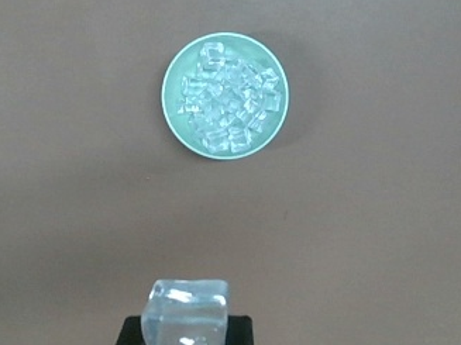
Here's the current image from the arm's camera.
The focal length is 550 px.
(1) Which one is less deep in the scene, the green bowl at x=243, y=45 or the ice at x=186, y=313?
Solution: The ice.
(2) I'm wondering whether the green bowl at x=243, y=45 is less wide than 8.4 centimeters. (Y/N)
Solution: N.
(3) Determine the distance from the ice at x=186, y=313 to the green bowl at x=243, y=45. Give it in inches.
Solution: Approximately 18.0 inches.
